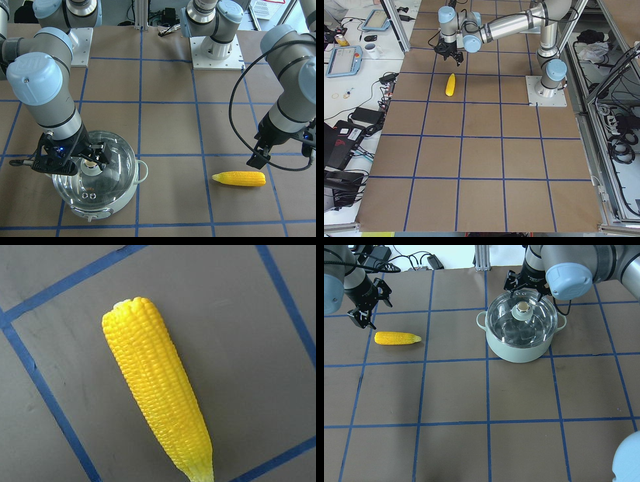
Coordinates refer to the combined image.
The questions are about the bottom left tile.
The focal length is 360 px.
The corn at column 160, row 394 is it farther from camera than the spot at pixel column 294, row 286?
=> No
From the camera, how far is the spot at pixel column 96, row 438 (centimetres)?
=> About 33.7 centimetres
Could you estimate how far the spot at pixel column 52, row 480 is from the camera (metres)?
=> About 0.335 metres
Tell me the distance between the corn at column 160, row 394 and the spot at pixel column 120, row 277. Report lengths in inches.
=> About 4.5 inches
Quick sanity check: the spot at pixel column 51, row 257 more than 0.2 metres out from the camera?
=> Yes
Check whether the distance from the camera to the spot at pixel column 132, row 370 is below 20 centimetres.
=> No
